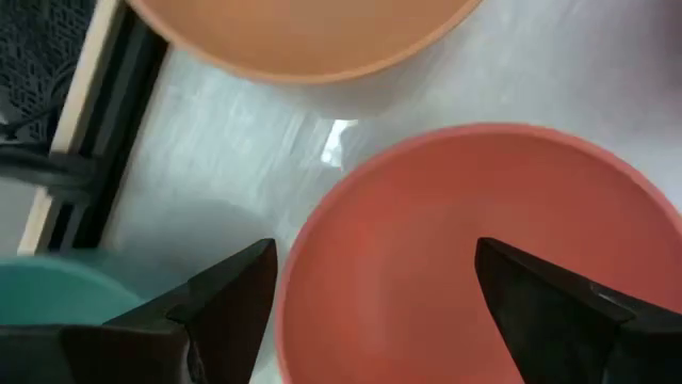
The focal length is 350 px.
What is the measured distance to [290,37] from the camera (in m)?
0.145

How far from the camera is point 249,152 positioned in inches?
7.38

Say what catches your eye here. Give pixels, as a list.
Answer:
- red bowl (468, 256)

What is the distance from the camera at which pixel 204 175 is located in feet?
0.631

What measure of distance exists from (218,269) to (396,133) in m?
0.123

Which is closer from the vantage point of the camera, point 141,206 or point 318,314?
point 318,314

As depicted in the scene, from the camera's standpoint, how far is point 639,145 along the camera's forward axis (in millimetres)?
165

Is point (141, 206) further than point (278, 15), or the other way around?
point (141, 206)

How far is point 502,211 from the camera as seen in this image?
0.160m

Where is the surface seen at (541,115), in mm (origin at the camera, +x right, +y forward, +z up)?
(97, 168, 38)

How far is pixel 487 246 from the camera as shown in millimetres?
99

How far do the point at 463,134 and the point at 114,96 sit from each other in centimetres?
16.5

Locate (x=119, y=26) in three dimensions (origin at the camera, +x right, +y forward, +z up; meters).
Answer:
(-0.107, 0.162, 0.080)

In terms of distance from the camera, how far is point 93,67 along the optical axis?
164 millimetres

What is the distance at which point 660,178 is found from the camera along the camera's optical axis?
16.6 centimetres

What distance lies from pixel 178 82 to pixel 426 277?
6.62 inches

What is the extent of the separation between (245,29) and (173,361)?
4.74 inches
